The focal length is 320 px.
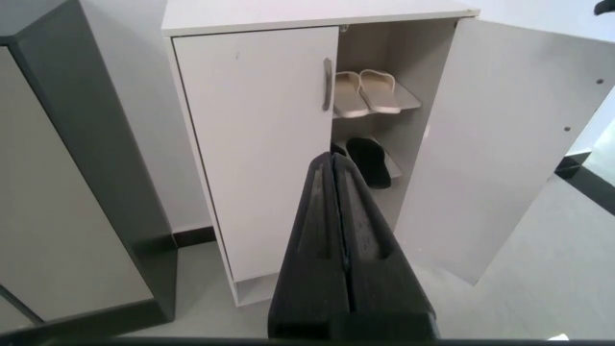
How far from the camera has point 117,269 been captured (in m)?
0.70

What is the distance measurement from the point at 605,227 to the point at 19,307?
1.89 metres

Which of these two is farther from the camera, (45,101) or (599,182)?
(599,182)

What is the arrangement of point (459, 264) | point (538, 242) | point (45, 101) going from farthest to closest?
point (538, 242) > point (459, 264) > point (45, 101)

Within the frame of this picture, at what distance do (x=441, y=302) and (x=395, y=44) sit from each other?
2.528ft

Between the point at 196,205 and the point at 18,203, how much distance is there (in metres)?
0.50

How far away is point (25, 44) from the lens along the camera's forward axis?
1.349 ft

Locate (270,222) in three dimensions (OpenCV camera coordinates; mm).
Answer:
(-82, 100, 729)

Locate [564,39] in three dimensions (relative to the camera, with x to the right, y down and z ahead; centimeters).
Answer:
(38.9, -21.0, 46.7)

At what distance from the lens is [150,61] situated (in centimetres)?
70.2

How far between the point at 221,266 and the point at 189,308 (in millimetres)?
161

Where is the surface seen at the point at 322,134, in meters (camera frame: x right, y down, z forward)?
(0.031, -0.087, 0.607)

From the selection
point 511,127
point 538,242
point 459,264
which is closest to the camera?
point 511,127

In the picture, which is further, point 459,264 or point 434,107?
point 459,264

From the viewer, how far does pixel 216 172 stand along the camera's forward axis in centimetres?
59.3

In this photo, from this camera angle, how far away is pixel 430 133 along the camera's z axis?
68.7 centimetres

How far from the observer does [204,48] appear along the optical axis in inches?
17.60

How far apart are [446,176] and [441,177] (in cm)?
1.2

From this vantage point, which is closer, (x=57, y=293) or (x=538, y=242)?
(x=57, y=293)

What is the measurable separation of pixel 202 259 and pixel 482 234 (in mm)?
843

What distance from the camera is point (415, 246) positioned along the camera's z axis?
0.89 meters

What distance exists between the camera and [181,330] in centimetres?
89.1

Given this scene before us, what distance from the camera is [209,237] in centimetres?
110.5
